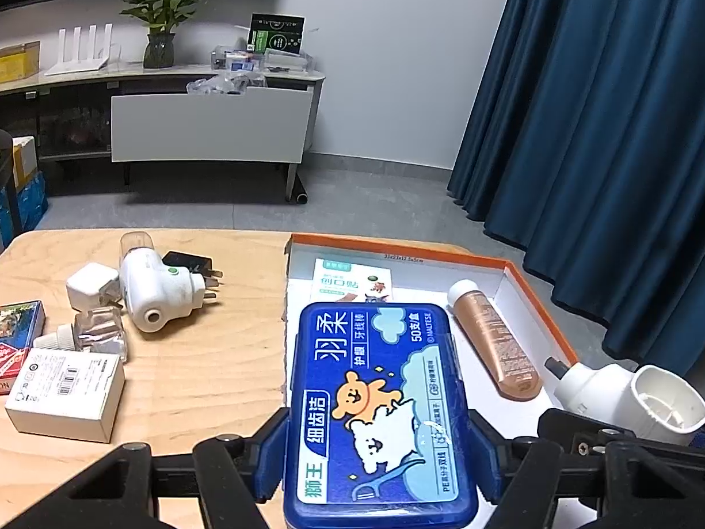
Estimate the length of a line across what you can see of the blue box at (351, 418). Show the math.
Physical span ~ 5.7 cm
Opposite edges: (290, 418), (467, 419)
Span in pixels = sqrt((467 - 290)**2 + (419 - 418)**2) = 177 px
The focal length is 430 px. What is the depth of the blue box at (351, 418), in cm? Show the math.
Distance = focal length * physical span / span in pixels = 430 * 5.7 / 177 = 13.8 cm
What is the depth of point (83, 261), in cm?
37.0
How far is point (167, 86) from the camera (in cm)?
106.9
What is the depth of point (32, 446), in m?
0.208
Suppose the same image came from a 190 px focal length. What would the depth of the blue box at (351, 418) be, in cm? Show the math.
Distance = focal length * physical span / span in pixels = 190 * 5.7 / 177 = 6.1 cm
